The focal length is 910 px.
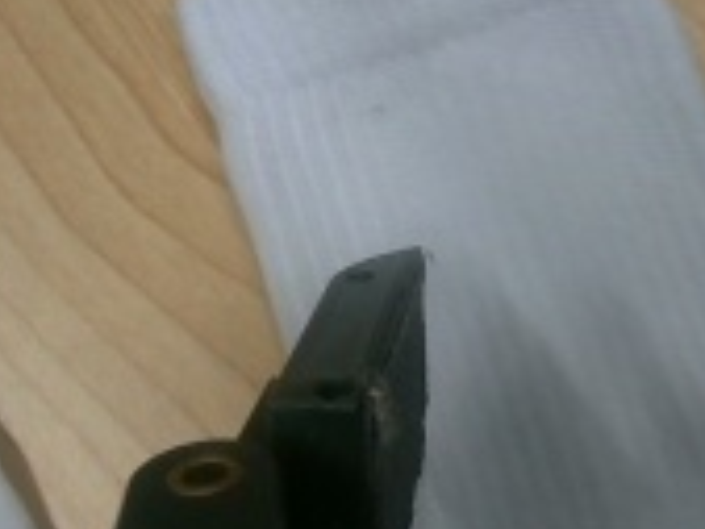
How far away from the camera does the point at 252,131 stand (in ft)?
0.46

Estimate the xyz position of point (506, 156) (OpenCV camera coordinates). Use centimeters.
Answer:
(2.3, -1.6, 13.3)

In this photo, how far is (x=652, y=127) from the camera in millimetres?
131

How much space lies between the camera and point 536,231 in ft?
0.42

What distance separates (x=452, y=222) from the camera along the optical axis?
5.16 inches

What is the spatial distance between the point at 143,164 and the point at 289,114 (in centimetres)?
2.3

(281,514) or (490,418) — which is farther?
(490,418)

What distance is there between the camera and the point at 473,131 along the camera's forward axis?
135mm

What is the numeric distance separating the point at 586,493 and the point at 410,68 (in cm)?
6.8

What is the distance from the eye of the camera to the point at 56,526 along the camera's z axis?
0.13m

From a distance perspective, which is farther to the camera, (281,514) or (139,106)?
(139,106)

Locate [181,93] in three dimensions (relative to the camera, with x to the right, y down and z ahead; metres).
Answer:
(-0.025, -0.026, 0.143)

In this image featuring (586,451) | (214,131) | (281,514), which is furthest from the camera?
(214,131)

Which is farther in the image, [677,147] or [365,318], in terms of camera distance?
[677,147]

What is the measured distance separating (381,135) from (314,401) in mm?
70

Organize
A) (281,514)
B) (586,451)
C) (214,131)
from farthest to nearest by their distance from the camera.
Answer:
(214,131) > (586,451) > (281,514)

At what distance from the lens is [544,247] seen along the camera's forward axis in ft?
0.42

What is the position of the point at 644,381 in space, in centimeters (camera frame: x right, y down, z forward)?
(4.1, 1.6, 12.1)

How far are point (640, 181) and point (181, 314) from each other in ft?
0.23

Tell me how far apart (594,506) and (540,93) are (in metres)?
0.06

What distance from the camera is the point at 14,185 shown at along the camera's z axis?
0.14m

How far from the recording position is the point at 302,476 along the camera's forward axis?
0.07 meters
